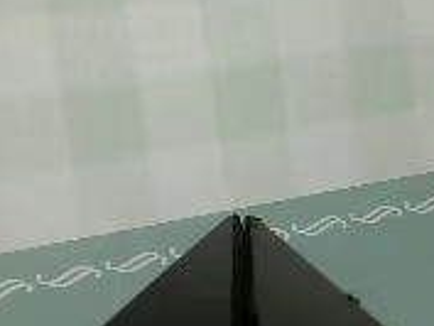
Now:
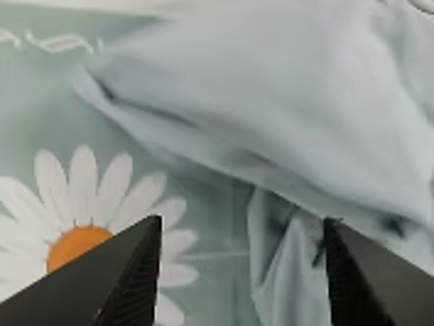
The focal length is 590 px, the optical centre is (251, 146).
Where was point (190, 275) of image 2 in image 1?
out of view
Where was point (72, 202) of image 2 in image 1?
out of view
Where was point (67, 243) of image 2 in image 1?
out of view
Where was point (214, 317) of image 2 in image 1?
out of view
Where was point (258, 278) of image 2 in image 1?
out of view
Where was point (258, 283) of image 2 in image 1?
out of view
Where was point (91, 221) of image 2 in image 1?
out of view
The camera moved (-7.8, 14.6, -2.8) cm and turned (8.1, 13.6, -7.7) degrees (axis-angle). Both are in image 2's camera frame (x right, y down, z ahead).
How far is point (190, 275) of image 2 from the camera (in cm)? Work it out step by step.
Same point in image 1: out of view, so can't triangulate
Estimated depth ≈ 32.2 cm
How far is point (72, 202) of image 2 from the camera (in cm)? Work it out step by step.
Same point in image 1: out of view, so can't triangulate
Estimated depth ≈ 29.5 cm
